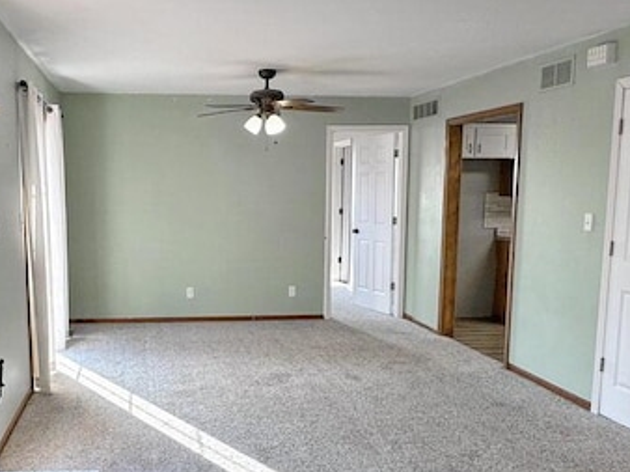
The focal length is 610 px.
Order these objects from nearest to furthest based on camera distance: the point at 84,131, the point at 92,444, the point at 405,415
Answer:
the point at 92,444 → the point at 405,415 → the point at 84,131

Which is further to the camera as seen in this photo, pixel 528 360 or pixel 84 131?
pixel 84 131

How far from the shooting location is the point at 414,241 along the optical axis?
6.79 metres

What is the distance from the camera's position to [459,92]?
19.4ft

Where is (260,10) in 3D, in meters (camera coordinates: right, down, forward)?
(-0.31, -1.19, 3.31)

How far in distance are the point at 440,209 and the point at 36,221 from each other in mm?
3804

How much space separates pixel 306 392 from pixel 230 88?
3.07 m

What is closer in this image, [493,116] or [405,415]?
[405,415]

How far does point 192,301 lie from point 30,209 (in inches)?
110

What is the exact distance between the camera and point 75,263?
5.99 m

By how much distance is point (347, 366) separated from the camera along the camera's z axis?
16.5ft

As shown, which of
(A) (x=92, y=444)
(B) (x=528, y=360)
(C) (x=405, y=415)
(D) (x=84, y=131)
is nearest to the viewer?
(A) (x=92, y=444)

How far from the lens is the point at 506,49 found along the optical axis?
462 cm

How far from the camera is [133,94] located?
6.02 metres

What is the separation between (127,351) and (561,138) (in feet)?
12.1

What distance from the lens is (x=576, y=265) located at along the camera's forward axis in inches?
175

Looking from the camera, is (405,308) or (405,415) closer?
(405,415)

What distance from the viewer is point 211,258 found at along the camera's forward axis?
6.38m

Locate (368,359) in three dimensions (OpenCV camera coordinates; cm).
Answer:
(41, 104, 527)

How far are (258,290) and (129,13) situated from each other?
3762 millimetres

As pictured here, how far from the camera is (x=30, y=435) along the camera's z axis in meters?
3.25

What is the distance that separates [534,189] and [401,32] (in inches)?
65.1

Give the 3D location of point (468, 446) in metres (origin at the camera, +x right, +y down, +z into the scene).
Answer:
(0.82, 1.17, 3.55)
